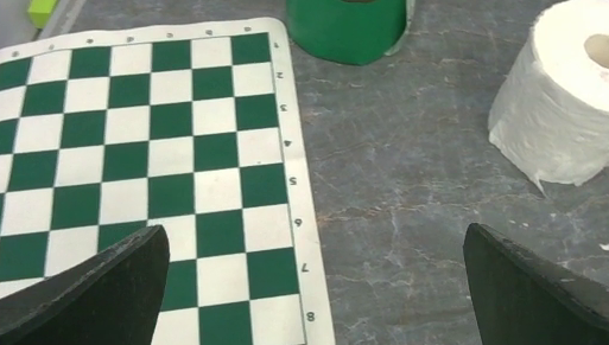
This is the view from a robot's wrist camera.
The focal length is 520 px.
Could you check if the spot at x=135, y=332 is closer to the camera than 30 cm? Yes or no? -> Yes.
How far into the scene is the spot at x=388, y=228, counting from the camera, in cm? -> 40.5 cm.
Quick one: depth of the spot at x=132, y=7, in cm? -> 51.7 cm.
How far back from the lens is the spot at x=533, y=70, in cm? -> 36.6 cm.
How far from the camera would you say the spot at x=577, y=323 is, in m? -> 0.083 m.
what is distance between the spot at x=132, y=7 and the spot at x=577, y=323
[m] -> 0.520 m.
